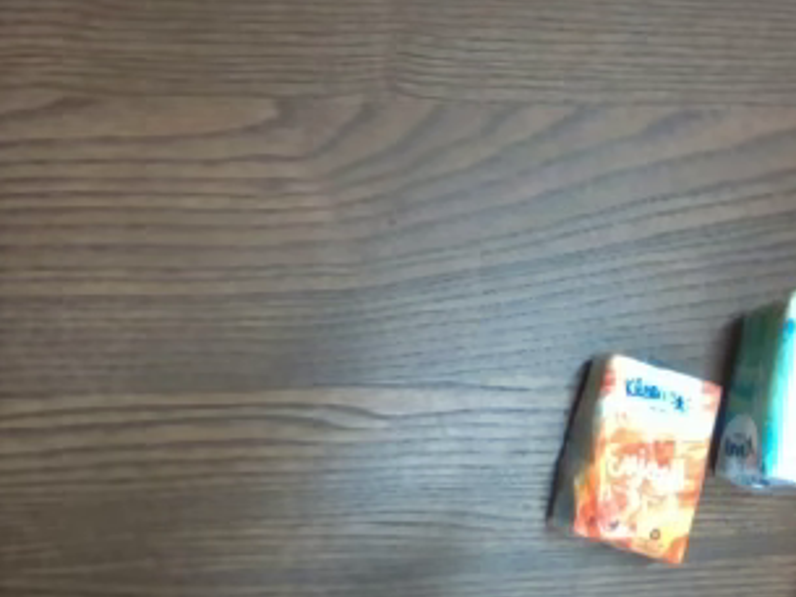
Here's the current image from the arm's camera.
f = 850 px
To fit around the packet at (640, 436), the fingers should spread 0.06 meters.
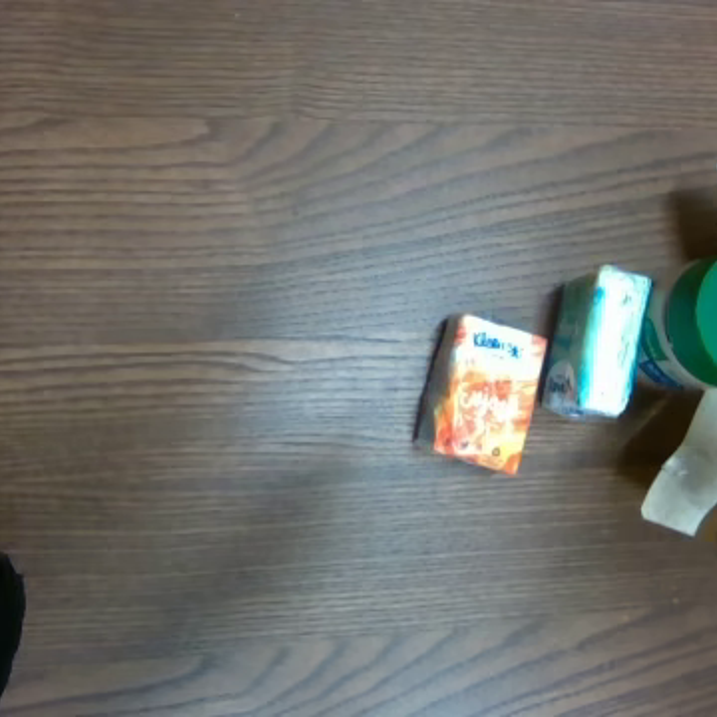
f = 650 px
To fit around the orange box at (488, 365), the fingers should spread 0.06 meters.
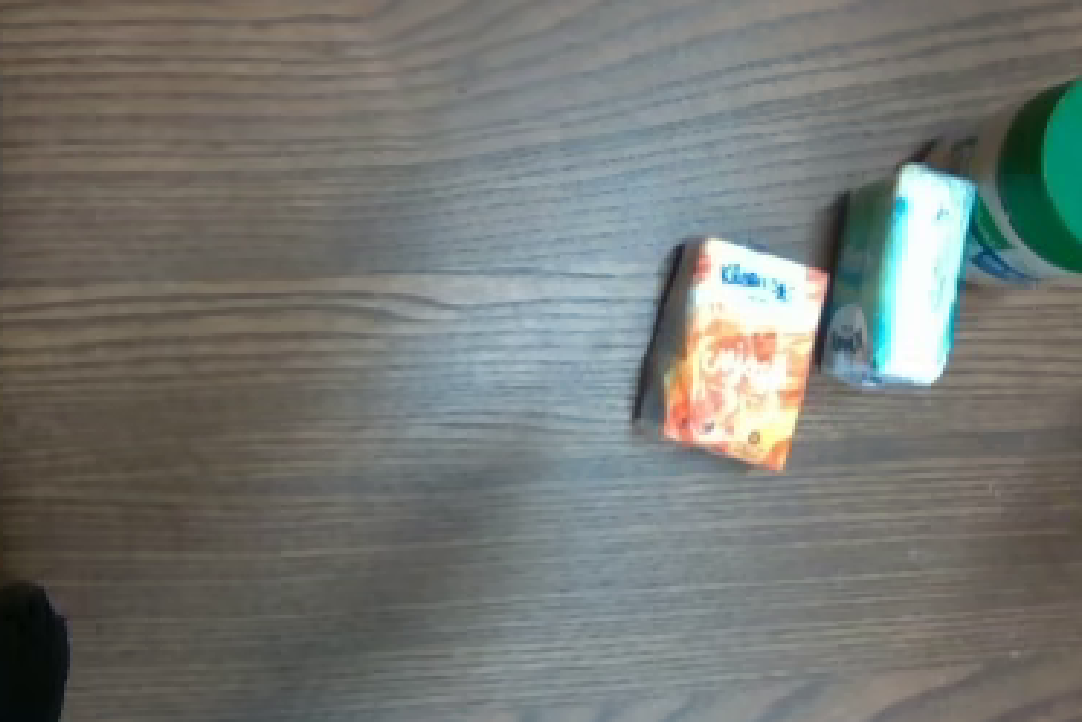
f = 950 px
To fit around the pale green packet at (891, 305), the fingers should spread 0.05 meters.
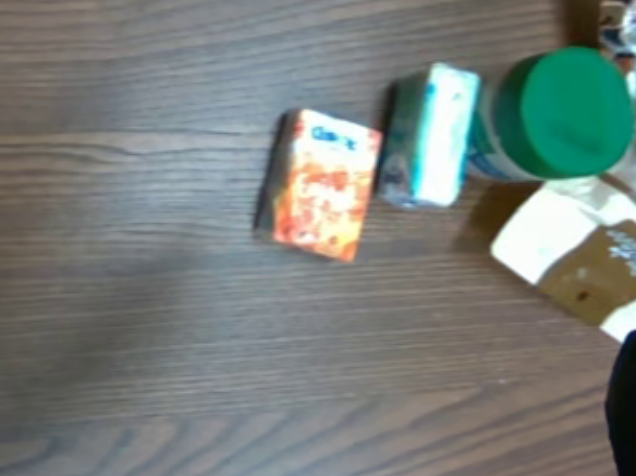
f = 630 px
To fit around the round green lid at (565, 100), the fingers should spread 0.07 meters.
